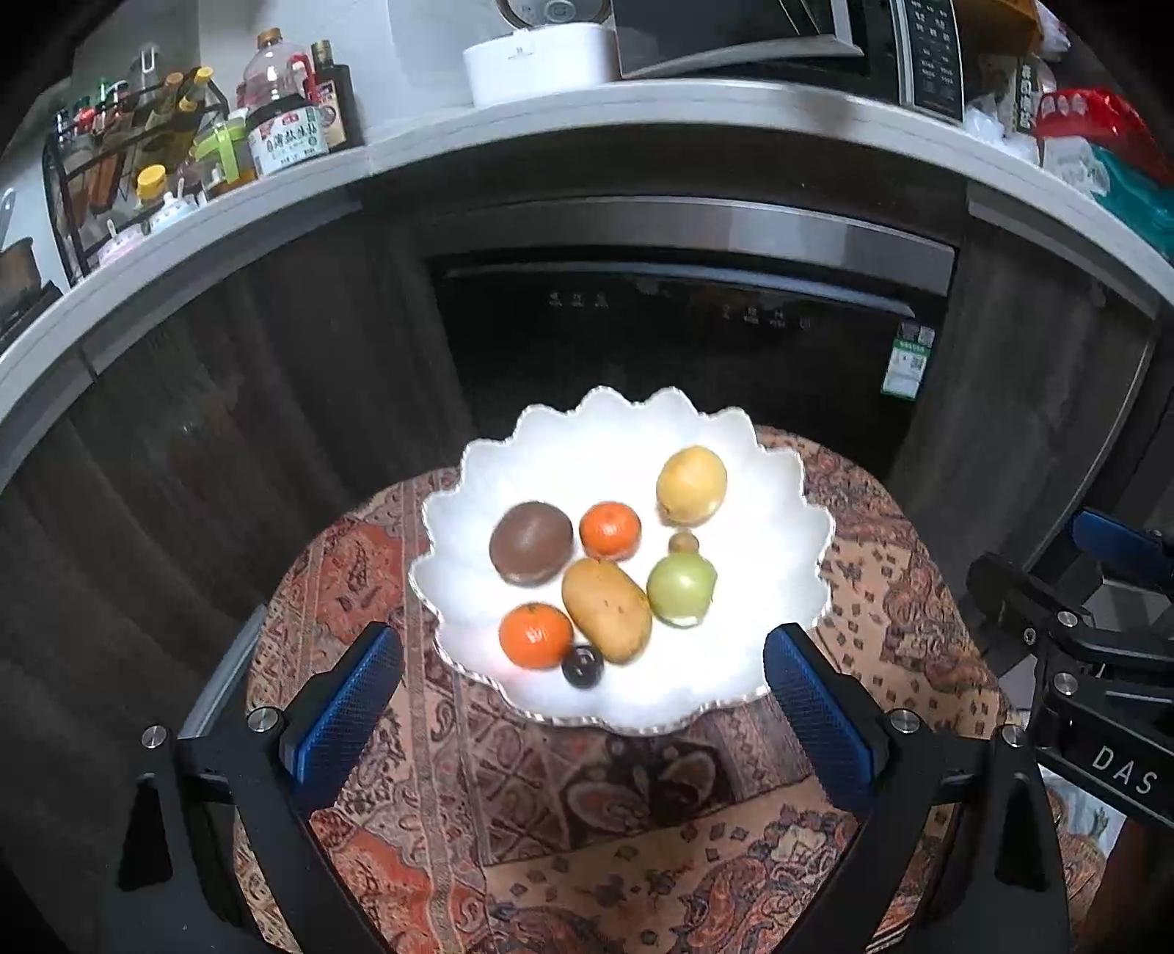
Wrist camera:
Is the green fruit seen at 682,581 too wide to fit between gripper fingers opened all the way to 2 cm? True or false? true
How far should the green fruit seen at 682,581 move left/right, up/down and forward/back, in the camera's frame, to reach where the white scalloped plate seen at 609,448 is? I need it in cm. Count right and down and forward as positive. (-4.0, -9.6, +11.4)
